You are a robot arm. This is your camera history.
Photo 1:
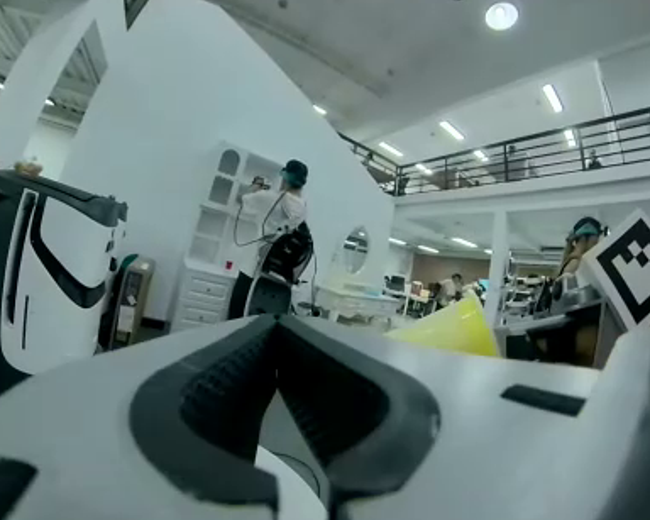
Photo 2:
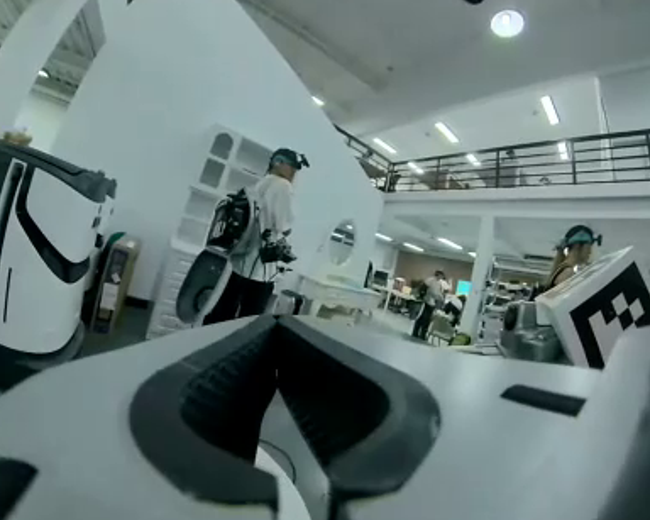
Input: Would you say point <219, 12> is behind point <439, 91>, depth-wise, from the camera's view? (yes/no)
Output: no
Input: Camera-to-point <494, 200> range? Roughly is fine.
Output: Point <494, 200> sits about 4.1 metres away.
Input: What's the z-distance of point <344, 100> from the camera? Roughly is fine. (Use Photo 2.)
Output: About 6.6 metres.
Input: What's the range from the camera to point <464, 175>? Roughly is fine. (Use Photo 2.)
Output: 5.3 metres from the camera.
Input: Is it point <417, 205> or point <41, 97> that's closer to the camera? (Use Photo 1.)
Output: Point <41, 97> is nearer.
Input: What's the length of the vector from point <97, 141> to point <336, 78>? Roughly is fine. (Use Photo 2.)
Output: roughly 6.2 metres
